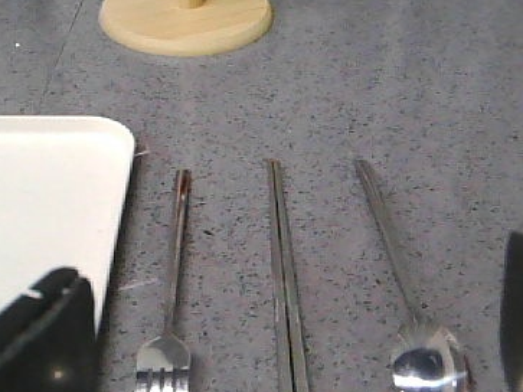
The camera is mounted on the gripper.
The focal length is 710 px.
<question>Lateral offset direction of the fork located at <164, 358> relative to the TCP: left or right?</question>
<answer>Left.</answer>
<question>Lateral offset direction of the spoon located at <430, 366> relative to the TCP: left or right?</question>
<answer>Right.</answer>
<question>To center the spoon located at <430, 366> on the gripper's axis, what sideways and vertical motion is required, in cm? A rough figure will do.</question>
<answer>Right 6 cm, then down 15 cm.</answer>
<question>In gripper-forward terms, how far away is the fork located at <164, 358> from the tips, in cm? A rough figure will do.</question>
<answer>Roughly 17 cm.</answer>
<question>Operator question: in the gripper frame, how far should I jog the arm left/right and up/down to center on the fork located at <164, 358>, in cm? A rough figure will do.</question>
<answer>Left 6 cm, then down 14 cm.</answer>
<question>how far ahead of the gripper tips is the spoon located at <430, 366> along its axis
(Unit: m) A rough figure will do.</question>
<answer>Roughly 0.17 m.</answer>
